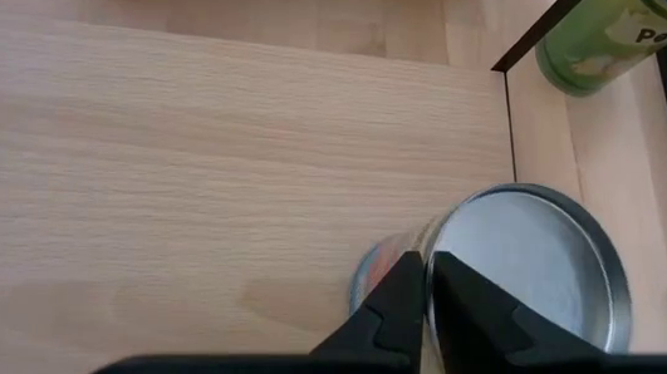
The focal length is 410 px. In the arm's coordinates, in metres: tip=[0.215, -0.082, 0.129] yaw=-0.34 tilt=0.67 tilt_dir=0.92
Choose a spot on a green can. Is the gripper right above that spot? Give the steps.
Green can: at (633, 15)
Spot straight below the gripper: (363, 296)
Offset right in the picture ≈ 0.155 m
Offset up in the picture ≈ 0.165 m
Picture right, in the arm's axes = (cos(yaw), sin(yaw)) = (cos(-0.34), sin(-0.34)) = (0.943, -0.333)
Picture up, in the arm's axes = (-sin(yaw), cos(yaw)) = (0.333, 0.943)
Move = offset right * picture right + offset up * picture up = 0.155 * (0.943, -0.333) + 0.165 * (0.333, 0.943) = (0.201, 0.104) m
New position = tip + move = (0.215, -0.082) + (0.201, 0.104) = (0.416, 0.022) m
Distance to move = sqrt(0.201^2 + 0.104^2) = 0.226 m
Lined up (within 0.02 m)? 0.226 >= 0.02, so no
